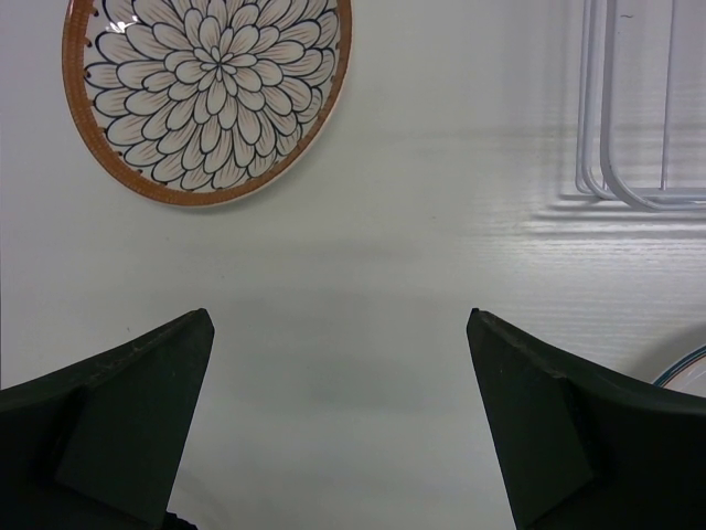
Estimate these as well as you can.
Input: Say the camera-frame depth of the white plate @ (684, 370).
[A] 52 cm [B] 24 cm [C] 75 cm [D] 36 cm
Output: B
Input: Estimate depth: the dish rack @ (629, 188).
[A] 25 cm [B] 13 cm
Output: A
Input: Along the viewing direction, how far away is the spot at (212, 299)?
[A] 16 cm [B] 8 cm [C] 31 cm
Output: C
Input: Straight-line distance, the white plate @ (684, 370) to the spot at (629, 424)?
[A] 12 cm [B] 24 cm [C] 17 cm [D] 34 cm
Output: B
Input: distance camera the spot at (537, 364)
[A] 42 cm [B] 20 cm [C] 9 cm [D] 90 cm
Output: C
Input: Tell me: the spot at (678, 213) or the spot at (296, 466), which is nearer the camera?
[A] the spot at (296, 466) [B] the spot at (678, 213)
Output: B
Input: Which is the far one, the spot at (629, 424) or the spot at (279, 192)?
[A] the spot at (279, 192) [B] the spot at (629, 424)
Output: A
